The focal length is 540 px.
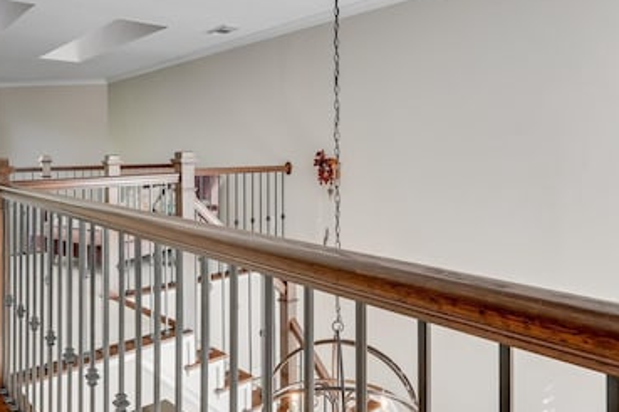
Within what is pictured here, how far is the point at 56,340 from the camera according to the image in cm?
190

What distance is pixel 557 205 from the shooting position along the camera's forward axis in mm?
3417

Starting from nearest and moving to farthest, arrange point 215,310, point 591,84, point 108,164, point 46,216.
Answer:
1. point 46,216
2. point 591,84
3. point 108,164
4. point 215,310

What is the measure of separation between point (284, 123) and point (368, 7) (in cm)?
134

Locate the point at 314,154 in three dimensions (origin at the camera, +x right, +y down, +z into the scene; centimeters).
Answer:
(3, -46, 480)

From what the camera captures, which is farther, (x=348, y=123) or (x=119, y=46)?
(x=119, y=46)

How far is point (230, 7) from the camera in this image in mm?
4221

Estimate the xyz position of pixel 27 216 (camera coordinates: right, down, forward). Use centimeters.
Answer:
(-117, 5, 214)

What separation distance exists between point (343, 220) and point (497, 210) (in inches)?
52.4

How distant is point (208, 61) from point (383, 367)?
11.9ft

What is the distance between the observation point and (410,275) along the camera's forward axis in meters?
0.74

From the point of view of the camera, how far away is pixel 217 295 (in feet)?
15.3

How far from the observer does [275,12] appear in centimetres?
443

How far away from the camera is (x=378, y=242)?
4.36 m

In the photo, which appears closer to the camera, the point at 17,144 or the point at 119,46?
the point at 119,46

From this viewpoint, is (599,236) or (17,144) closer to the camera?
(599,236)

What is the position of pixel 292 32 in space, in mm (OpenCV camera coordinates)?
(-163, -1632, 4956)

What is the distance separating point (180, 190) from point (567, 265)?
7.93ft

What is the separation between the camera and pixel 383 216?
4319mm

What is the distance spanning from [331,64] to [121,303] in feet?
11.7

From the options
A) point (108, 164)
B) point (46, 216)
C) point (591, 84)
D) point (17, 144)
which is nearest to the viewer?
point (46, 216)

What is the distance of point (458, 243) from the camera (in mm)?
3885

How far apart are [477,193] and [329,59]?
175 cm
